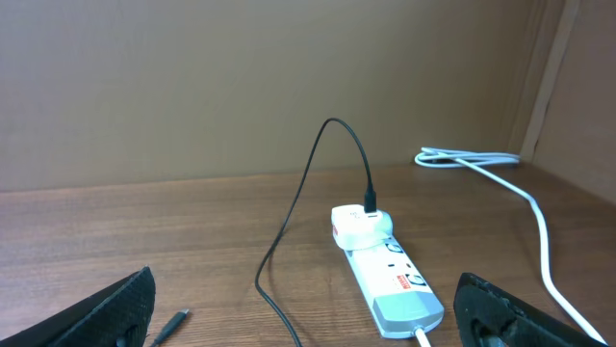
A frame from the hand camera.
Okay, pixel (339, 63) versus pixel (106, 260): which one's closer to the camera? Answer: pixel (106, 260)
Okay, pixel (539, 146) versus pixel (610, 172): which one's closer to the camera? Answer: pixel (610, 172)
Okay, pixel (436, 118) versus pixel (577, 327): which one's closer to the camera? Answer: pixel (577, 327)
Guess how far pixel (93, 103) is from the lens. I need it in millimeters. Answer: 551 millimeters
